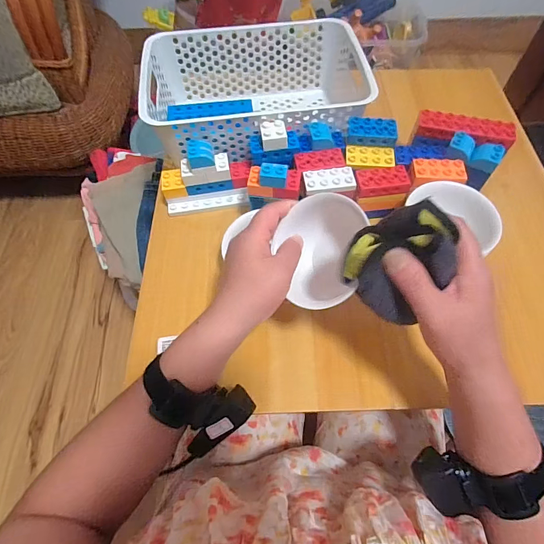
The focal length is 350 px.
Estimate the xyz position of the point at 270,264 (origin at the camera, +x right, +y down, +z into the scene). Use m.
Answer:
(-0.001, -0.007, 0.320)

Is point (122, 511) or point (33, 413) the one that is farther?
point (33, 413)

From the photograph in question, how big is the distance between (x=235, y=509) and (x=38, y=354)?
0.859 m

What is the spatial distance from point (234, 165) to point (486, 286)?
0.359 m

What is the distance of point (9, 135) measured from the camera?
0.875 m

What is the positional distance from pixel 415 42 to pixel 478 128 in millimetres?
977

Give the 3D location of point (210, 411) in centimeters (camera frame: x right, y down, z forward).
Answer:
(-5.6, 12.8, 33.2)

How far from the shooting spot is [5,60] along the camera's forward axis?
807mm

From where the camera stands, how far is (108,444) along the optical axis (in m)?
0.313

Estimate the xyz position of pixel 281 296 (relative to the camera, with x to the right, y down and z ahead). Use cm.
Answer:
(1.0, 2.2, 32.7)

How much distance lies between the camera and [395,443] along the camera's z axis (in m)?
0.429

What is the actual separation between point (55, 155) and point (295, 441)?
2.866 feet

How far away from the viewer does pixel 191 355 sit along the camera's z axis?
0.317m

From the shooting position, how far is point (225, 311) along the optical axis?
319mm

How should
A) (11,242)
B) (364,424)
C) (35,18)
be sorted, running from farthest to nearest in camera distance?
(11,242)
(35,18)
(364,424)

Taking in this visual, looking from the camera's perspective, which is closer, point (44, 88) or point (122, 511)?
point (122, 511)

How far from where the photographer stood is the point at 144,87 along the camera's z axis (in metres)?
0.470

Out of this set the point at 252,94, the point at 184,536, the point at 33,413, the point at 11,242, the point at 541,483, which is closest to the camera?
the point at 184,536

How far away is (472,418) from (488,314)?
8.8cm

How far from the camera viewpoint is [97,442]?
1.029 feet

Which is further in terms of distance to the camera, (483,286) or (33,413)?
(33,413)

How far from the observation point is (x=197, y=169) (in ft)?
1.507

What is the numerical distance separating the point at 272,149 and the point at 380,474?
39.6cm
